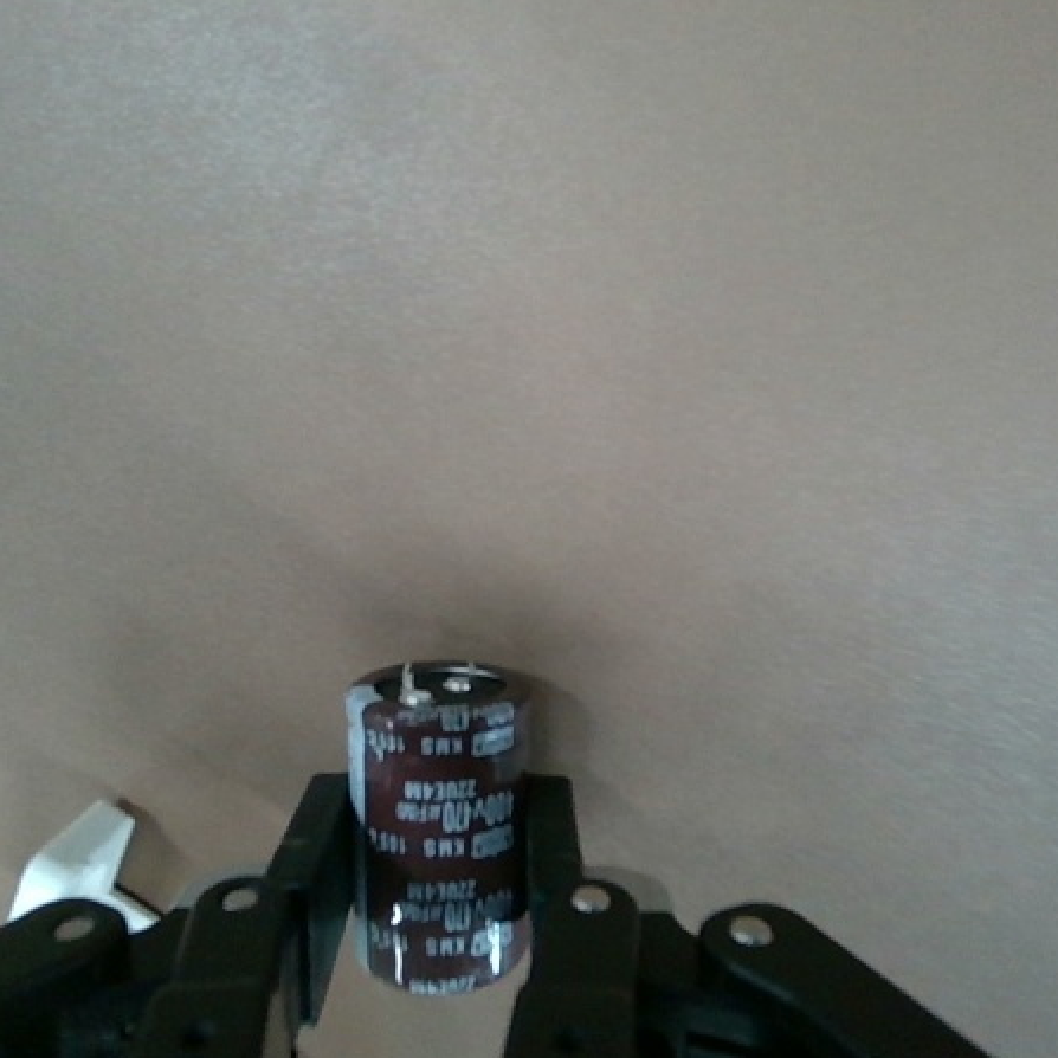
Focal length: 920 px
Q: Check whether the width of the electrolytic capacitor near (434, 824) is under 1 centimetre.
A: No
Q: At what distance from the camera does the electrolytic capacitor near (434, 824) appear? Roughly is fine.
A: The electrolytic capacitor near (434, 824) has a depth from the camera of 14 centimetres.
